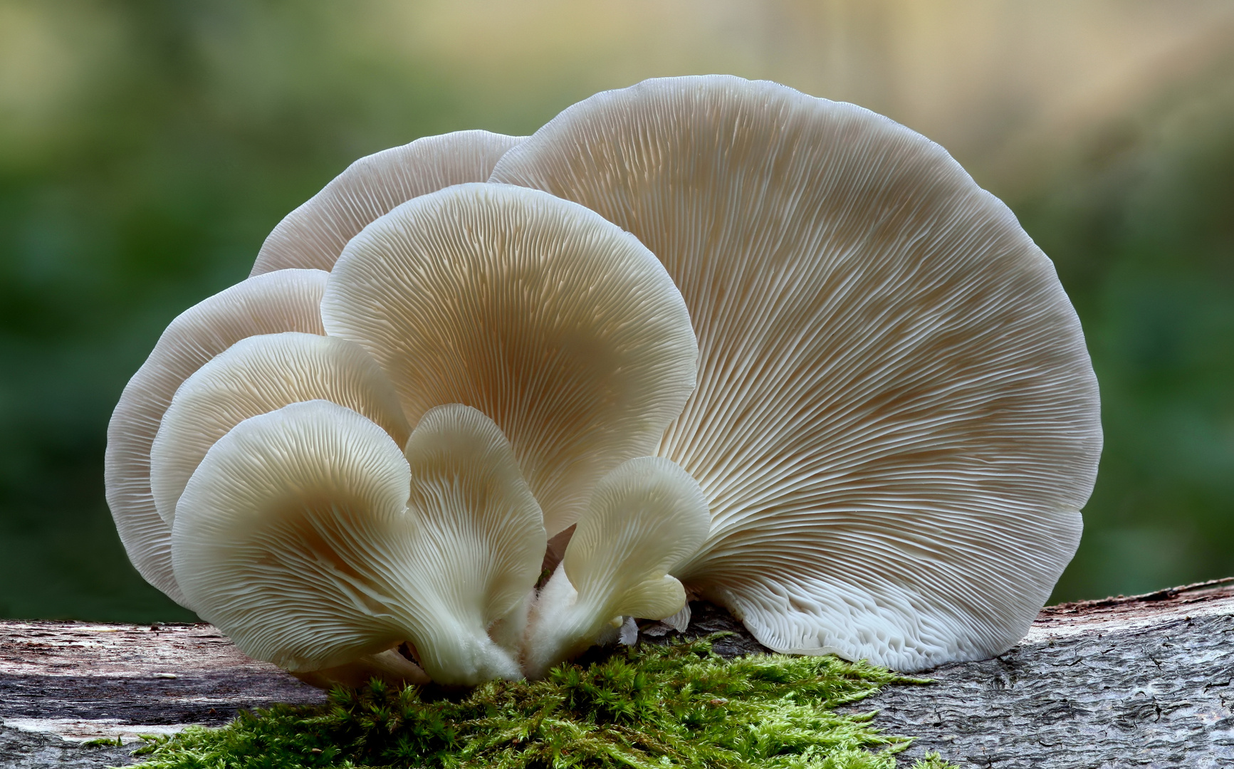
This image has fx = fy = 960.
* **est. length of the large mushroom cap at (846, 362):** 0.118 meters
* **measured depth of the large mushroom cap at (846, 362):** 0.172 meters
